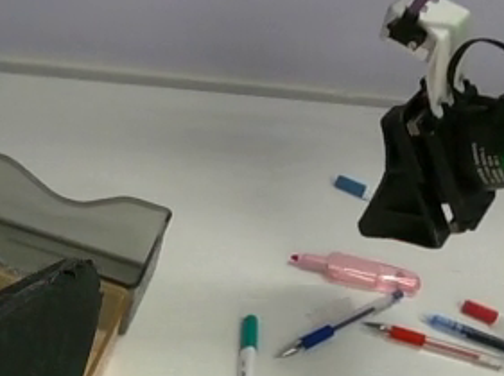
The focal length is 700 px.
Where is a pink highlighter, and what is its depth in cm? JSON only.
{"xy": [345, 269], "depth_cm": 61.0}
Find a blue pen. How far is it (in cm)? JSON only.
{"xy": [320, 335], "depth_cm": 54.8}
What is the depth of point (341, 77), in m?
0.830
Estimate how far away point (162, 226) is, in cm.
51.1
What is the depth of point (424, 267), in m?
0.649
